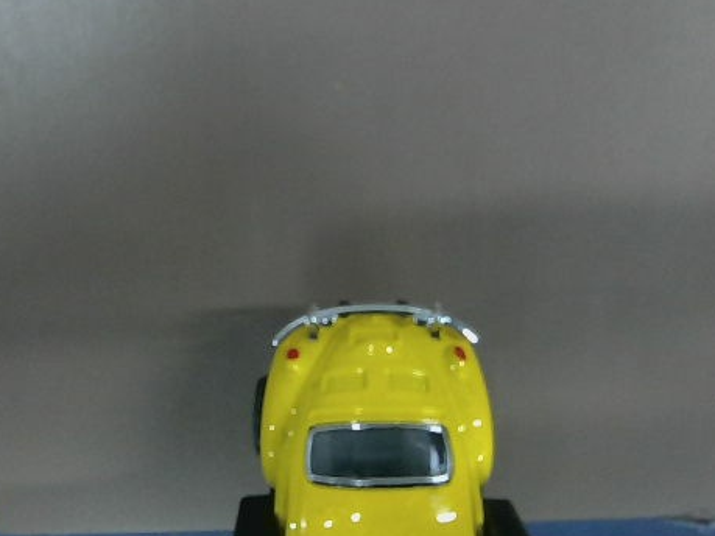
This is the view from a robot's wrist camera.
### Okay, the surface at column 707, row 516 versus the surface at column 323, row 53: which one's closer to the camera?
The surface at column 323, row 53

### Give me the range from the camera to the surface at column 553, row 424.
18.4 centimetres

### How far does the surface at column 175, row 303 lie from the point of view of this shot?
17.3 centimetres

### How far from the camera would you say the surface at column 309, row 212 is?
16.9 centimetres

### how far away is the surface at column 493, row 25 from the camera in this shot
16.1 centimetres

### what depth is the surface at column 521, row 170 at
16.9 centimetres

